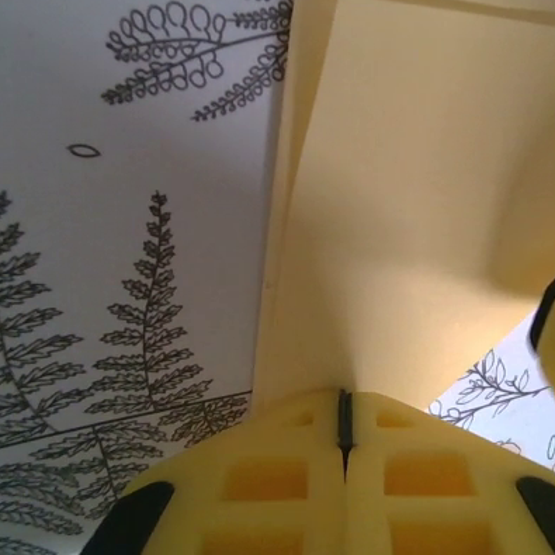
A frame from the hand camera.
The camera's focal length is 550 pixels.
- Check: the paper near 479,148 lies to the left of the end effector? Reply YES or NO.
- NO
